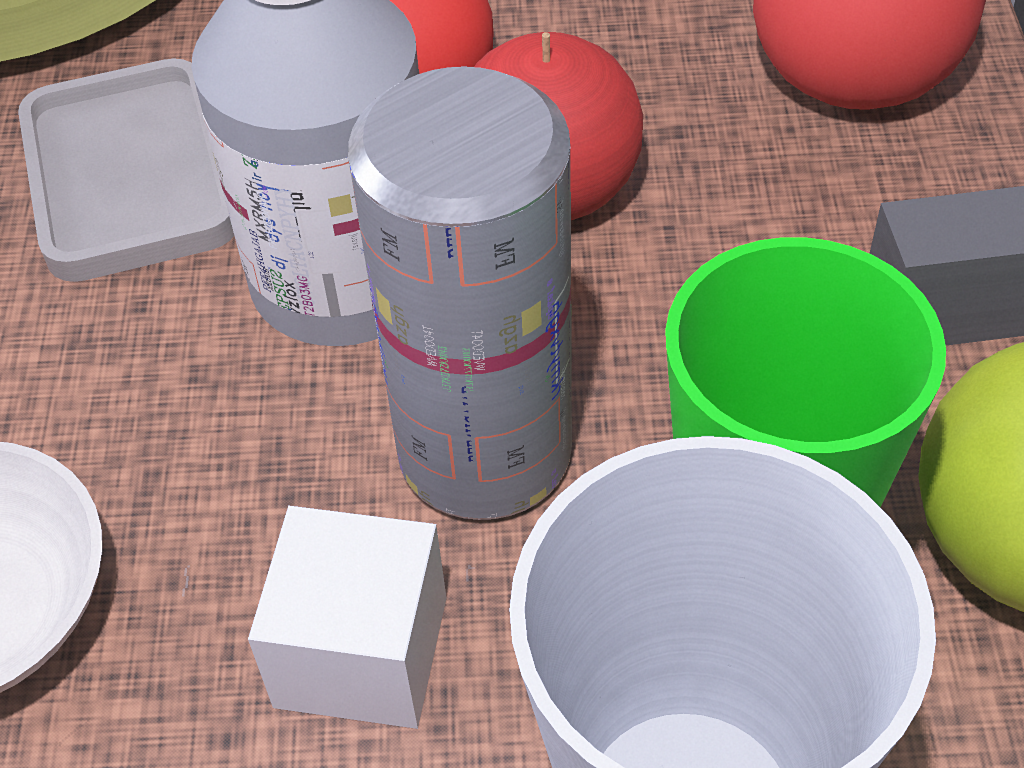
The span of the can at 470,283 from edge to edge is 5 cm.
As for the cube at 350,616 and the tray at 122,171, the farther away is the tray.
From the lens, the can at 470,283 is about 36 cm away.
